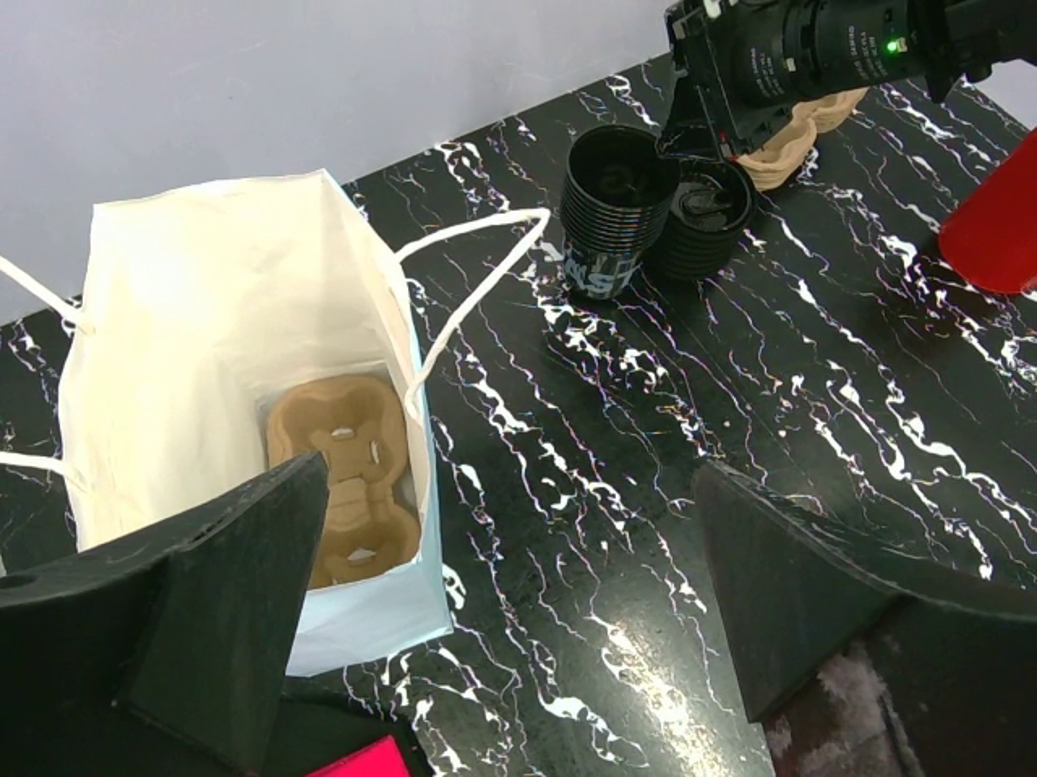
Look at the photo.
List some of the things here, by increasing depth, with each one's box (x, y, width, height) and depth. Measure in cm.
- white paper bag: [0, 172, 549, 503]; 37.3 cm
- brown cardboard cup carrier: [267, 376, 154, 213]; 52.7 cm
- black plastic cup: [561, 126, 120, 173]; 55.4 cm
- black plastic cup: [645, 160, 113, 122]; 56.1 cm
- red cup: [938, 131, 99, 164]; 59.1 cm

